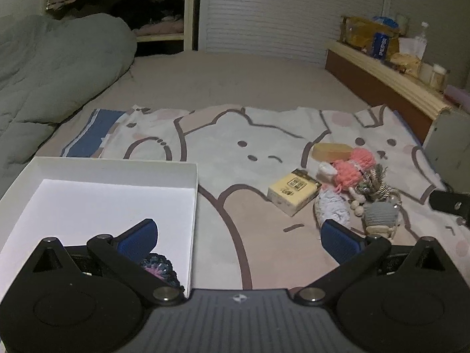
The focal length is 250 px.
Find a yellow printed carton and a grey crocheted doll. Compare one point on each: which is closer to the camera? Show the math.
Yellow printed carton: at (292, 191), depth ≈ 36.2 cm
Grey crocheted doll: at (381, 214), depth ≈ 30.8 cm
Depths: 30.8 < 36.2
Closer to the camera: grey crocheted doll
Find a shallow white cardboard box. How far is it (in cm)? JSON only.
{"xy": [106, 167], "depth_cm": 36.1}
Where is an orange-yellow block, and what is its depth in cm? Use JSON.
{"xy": [330, 152], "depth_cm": 45.1}
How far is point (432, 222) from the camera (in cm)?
32.6
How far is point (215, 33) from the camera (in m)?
1.042
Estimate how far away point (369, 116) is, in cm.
58.1
